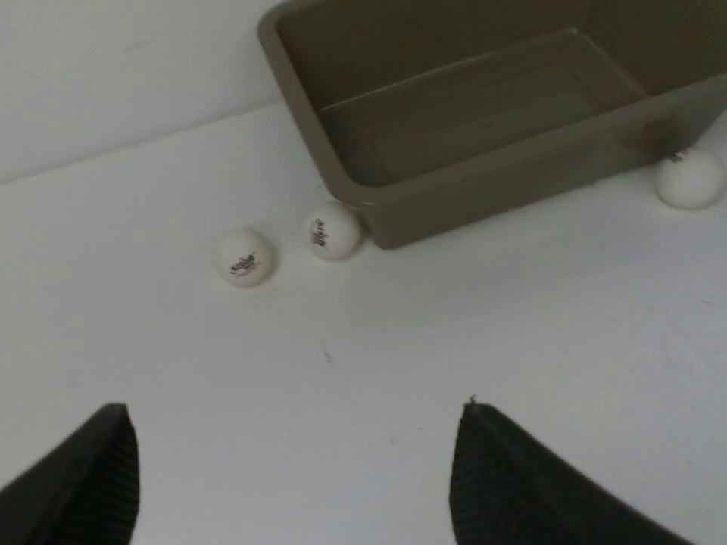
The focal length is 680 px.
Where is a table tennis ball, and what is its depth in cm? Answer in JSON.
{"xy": [690, 182], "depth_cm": 44.6}
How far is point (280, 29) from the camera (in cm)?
51.6
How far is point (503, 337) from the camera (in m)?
0.421
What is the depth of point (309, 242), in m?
0.476
